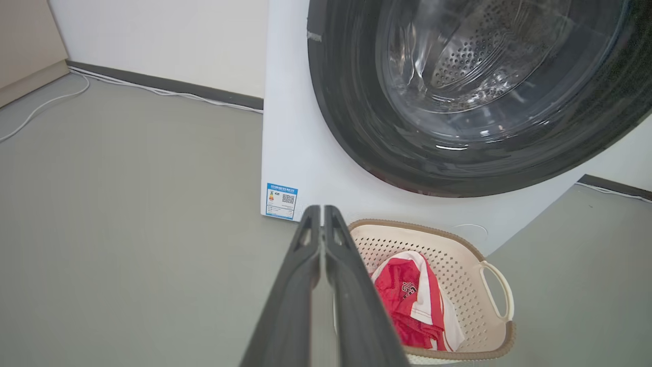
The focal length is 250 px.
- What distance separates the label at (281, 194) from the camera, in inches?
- 23.4 in.
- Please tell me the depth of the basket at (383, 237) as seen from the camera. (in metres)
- 0.531 m.
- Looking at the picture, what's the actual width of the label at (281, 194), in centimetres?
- 7.1 cm.
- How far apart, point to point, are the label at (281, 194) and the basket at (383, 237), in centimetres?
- 25.3 cm.
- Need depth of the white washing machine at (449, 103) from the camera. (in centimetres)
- 42.2 cm.
